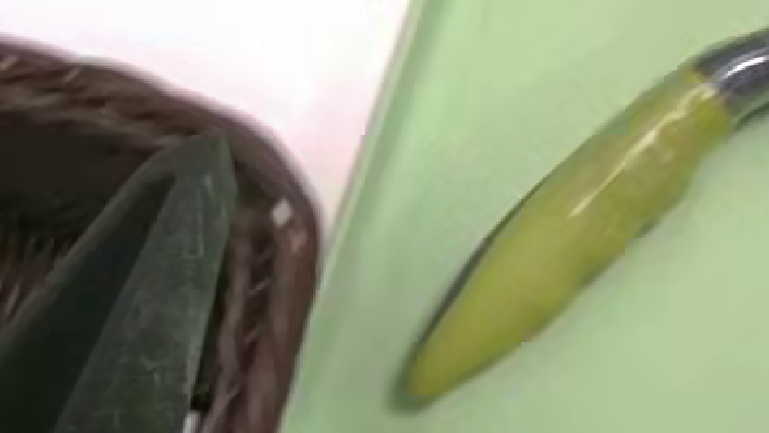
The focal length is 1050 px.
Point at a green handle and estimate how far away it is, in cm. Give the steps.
Pixel: (610, 188)
Opposite edges: (406, 385), (715, 89)
Span in pixels = √((715 − 406)² + (385 − 89)²) = 428 px
Physical span ≈ 11.5 cm
Distance = focal length × physical span ÷ span in pixels = 1050 × 11.5 ÷ 428 = 28.2 cm
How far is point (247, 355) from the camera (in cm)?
21.1
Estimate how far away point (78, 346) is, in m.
0.088
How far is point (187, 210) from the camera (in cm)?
11.0
